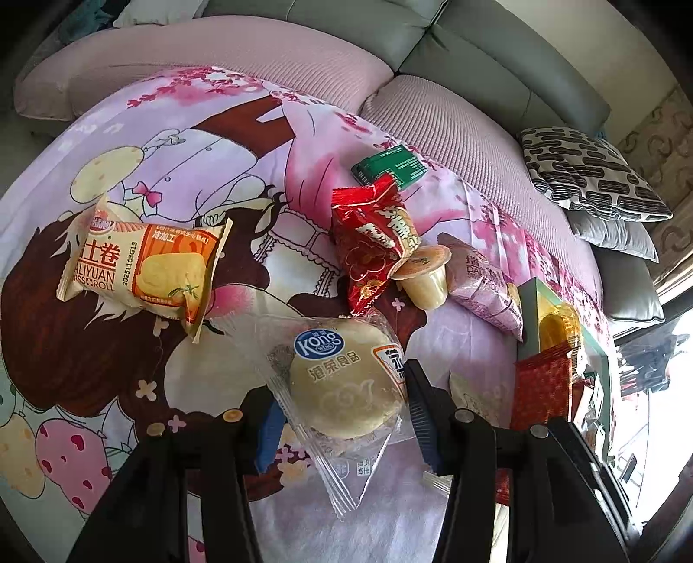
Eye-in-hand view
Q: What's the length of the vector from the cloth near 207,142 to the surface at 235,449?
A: 213 mm.
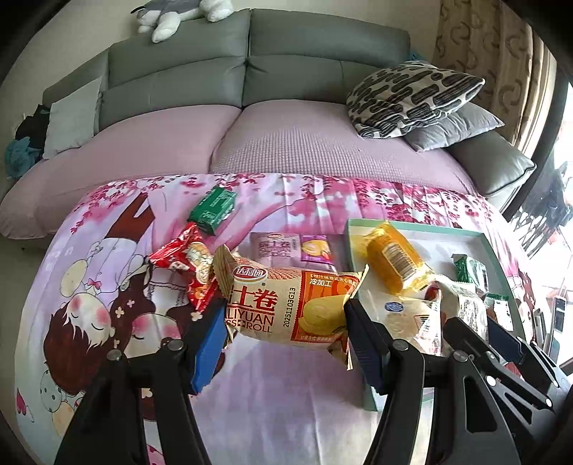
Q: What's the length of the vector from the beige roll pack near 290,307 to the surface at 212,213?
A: 215 mm.
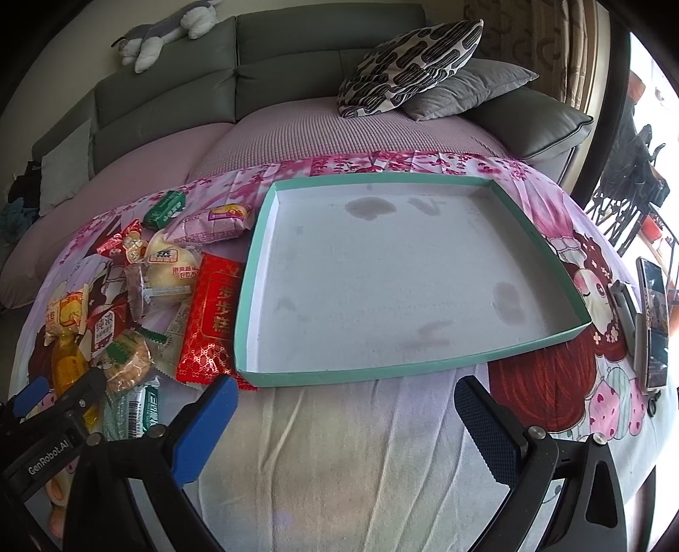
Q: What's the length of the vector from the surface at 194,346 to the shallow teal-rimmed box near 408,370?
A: 147 mm.
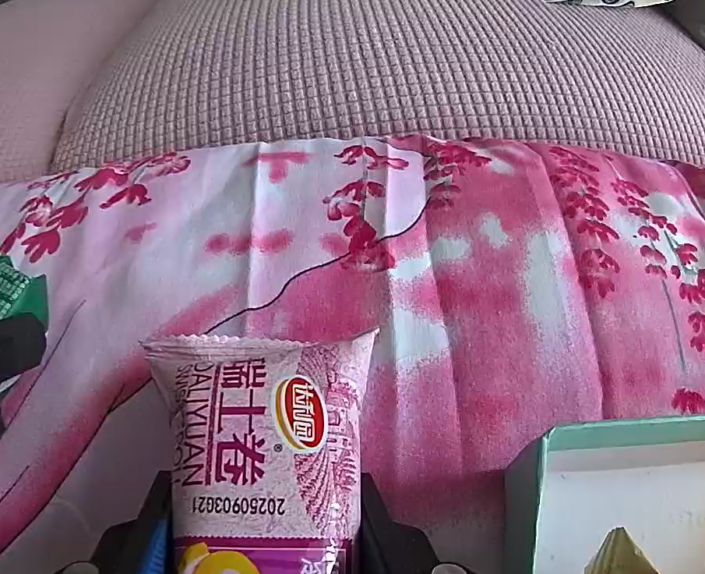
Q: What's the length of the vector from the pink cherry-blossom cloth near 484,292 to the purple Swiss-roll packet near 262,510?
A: 105 mm.
